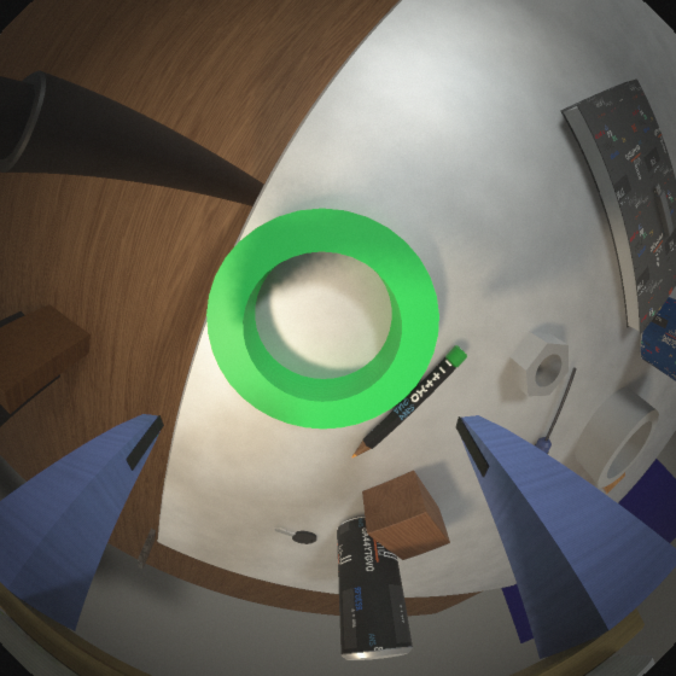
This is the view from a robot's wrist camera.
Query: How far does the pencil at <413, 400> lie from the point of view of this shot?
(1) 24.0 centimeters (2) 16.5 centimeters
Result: (2)
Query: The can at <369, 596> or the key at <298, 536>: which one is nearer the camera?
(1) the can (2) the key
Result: (1)
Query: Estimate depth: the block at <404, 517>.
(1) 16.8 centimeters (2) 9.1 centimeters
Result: (1)
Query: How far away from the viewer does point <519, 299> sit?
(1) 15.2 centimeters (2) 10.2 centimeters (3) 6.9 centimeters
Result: (1)
